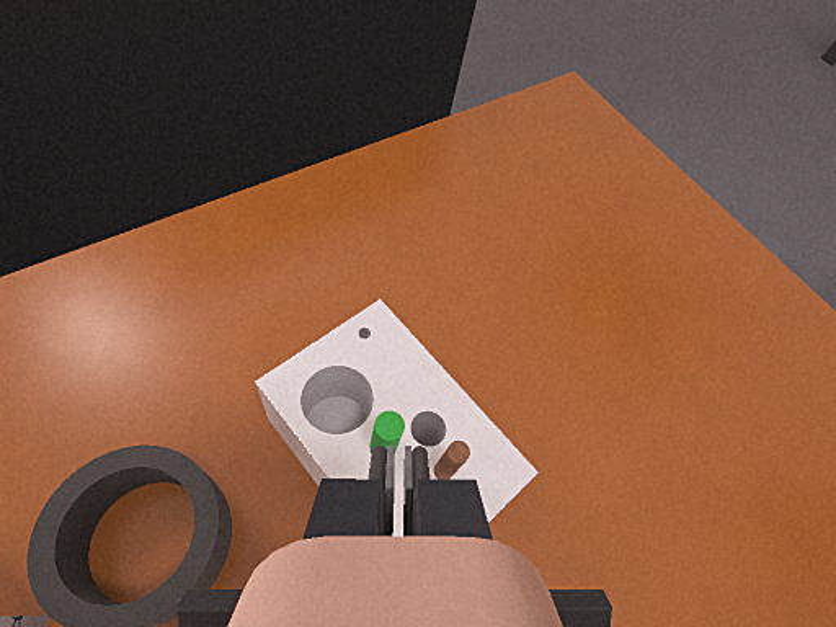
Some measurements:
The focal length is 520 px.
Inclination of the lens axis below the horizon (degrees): 60
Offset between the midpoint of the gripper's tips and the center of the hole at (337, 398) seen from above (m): 0.08
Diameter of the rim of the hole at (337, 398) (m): 0.05
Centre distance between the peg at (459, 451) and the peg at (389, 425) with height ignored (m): 0.04
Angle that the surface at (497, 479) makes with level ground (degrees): 0
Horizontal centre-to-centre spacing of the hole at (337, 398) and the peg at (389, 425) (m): 0.04
